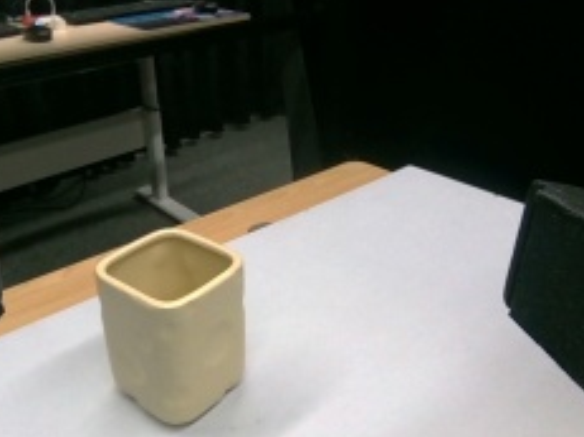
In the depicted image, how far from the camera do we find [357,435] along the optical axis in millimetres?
377

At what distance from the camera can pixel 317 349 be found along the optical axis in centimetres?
45.2

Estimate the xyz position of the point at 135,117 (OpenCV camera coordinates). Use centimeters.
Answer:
(-57.6, -37.1, 196.0)

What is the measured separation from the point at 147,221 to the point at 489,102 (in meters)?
1.262

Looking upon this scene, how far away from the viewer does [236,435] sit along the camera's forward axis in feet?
1.217

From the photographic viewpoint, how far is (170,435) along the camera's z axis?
0.367 m

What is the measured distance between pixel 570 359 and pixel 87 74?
7.577 ft

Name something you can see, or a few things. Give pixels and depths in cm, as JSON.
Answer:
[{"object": "cup", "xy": [173, 322], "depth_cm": 32.3}]

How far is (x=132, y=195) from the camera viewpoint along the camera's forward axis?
86.05 inches

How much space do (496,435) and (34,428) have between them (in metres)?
0.316

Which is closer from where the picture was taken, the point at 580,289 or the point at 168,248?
the point at 580,289

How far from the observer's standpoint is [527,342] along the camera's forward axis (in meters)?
0.468

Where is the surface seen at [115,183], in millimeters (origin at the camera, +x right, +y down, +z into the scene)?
(-770, -154, 2310)

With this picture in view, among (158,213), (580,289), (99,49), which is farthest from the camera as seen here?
(158,213)

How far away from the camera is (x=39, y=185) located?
2.154 meters

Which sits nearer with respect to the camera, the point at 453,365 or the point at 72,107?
the point at 453,365

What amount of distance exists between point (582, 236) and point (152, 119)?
196.5 centimetres

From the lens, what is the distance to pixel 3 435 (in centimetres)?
35.8
